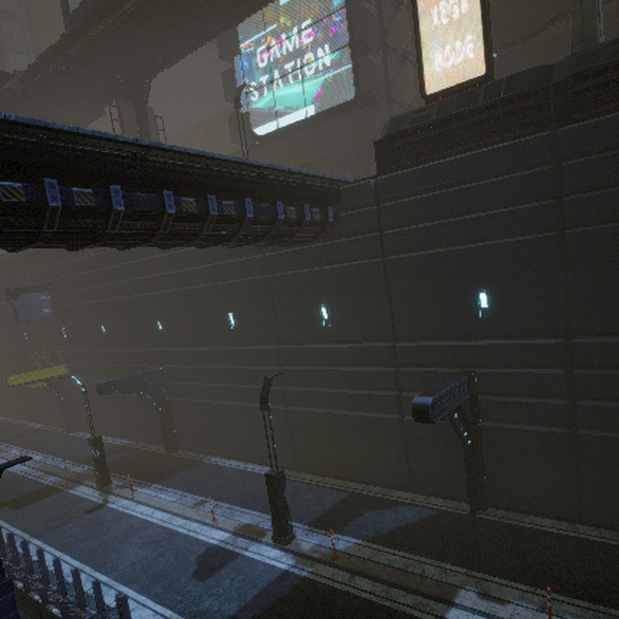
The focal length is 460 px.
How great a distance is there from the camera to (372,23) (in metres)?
29.7

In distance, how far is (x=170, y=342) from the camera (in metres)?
26.3

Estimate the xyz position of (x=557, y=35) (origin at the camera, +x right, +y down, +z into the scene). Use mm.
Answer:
(11743, -12822, 21501)

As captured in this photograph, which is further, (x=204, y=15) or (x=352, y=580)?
(x=204, y=15)

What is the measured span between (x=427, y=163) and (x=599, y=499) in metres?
12.1

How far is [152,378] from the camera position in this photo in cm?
2591

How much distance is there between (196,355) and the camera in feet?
81.3

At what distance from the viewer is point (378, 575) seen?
12.6 meters

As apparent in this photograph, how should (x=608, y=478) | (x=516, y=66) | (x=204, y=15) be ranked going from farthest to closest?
1. (x=204, y=15)
2. (x=516, y=66)
3. (x=608, y=478)

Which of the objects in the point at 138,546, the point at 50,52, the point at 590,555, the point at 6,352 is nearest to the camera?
the point at 590,555

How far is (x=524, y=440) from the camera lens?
14.1 m

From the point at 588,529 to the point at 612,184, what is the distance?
10204 millimetres

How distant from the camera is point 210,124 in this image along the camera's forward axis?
44.2 meters

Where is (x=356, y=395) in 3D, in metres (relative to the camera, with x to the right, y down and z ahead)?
(1.96, 3.51, 18.20)

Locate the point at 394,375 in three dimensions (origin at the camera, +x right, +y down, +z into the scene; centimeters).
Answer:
(325, 253, 1701)

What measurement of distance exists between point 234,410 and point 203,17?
20.9 metres

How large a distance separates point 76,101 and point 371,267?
1139 inches

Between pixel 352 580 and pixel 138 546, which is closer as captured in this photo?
pixel 352 580

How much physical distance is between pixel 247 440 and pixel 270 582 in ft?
33.8

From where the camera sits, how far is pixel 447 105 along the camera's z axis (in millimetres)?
15399

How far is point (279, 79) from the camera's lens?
106 feet

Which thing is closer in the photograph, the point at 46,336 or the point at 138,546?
the point at 138,546

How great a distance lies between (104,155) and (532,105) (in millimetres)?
11936
